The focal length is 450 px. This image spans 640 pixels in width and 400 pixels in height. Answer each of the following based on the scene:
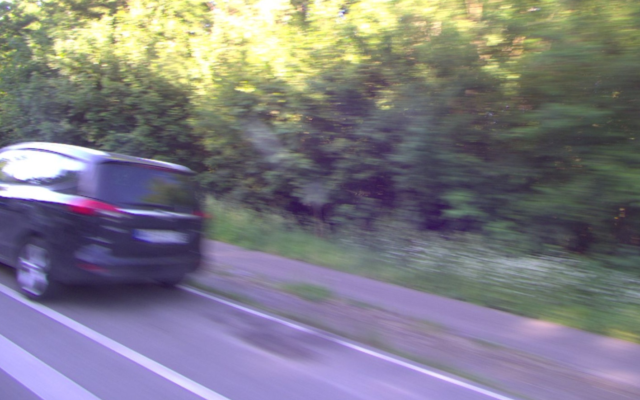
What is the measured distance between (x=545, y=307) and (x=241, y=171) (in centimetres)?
1131

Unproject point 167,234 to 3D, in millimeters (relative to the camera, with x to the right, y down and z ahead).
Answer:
(-1690, 375, 5240)

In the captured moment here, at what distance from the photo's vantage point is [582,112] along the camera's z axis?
23.8 feet

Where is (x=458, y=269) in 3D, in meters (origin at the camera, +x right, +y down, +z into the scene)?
(2.74, 1.32, 8.56)

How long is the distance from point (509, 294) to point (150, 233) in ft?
20.0

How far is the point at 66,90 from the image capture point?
17.2 m

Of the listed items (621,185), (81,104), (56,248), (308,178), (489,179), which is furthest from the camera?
(81,104)

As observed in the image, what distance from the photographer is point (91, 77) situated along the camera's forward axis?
18426 millimetres

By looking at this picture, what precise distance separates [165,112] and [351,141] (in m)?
8.59

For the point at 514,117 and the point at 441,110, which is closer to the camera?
the point at 441,110

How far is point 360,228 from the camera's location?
38.4 ft

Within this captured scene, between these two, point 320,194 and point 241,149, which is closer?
point 320,194

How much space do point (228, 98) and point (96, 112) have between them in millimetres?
6636

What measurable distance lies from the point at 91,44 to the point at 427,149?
47.2ft

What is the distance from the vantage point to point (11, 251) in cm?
570

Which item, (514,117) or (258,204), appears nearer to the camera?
(514,117)

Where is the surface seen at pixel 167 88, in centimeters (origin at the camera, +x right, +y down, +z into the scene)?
(-557, -396, 1721)

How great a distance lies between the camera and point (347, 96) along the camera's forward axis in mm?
11395

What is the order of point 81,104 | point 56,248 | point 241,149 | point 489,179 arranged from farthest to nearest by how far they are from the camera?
point 81,104, point 241,149, point 489,179, point 56,248

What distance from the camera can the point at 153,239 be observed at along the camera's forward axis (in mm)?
5122

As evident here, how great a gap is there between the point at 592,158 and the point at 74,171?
8689 millimetres

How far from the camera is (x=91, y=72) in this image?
17.8 meters

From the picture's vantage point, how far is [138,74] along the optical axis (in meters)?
17.5
